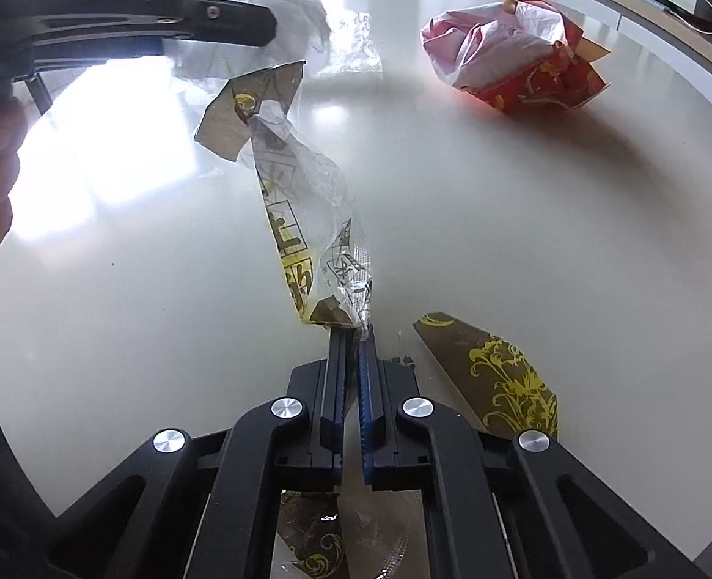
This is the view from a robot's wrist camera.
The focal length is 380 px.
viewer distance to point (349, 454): 11.4 centimetres
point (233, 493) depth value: 5.7 centimetres
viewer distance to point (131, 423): 11.8 centimetres
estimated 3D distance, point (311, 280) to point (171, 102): 22.7 centimetres
